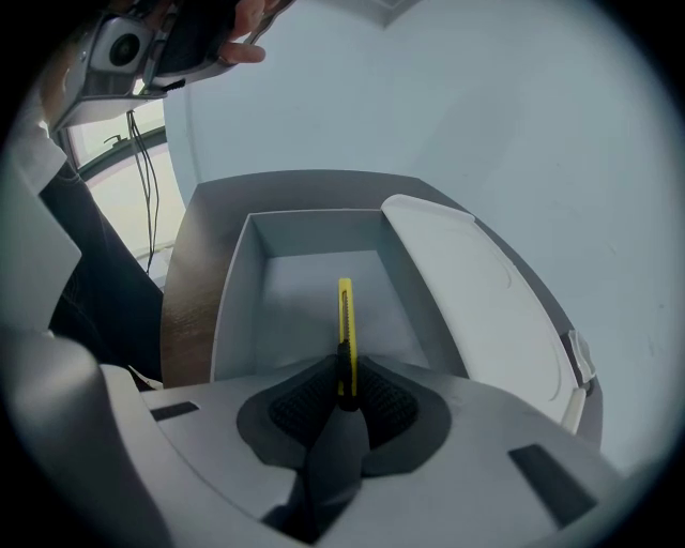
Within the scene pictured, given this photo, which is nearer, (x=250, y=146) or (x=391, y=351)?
(x=391, y=351)

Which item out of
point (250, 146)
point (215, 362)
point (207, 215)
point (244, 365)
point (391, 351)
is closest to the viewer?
point (215, 362)

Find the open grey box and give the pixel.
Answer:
[229,309]

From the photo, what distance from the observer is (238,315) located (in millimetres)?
97

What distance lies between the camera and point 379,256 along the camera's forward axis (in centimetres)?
20.2

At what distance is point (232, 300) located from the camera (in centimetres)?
9.3

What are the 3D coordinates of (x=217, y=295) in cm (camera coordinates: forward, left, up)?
(14.0, 12.9, -2.2)

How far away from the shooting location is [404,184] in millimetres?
513

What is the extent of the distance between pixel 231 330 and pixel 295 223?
111 mm

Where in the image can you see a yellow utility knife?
[345, 326]

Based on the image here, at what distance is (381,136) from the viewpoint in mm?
464

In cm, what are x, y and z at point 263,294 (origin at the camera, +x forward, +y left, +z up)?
(14.8, 7.9, -2.0)

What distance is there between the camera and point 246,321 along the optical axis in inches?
4.30

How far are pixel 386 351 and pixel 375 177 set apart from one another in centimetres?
54.8

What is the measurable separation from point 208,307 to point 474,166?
819 millimetres

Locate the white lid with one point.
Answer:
(484, 309)

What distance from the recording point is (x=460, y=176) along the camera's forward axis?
0.499 m

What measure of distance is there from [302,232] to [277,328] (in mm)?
97

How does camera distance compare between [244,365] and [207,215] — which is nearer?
[244,365]

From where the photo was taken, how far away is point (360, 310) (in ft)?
0.501
